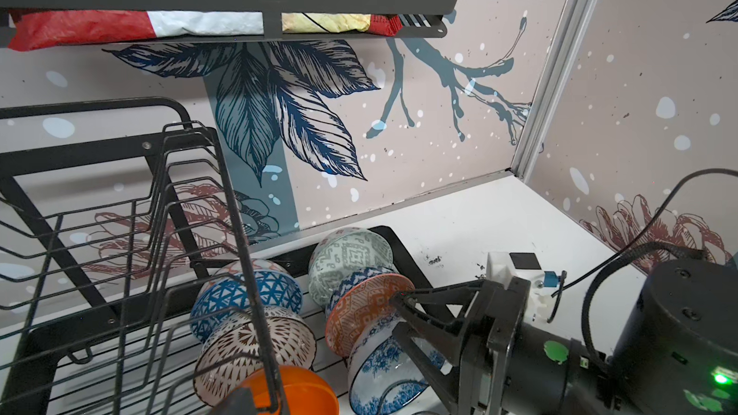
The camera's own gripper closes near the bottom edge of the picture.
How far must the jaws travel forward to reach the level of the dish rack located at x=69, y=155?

187 mm.

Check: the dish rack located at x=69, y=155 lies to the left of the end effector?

Yes.

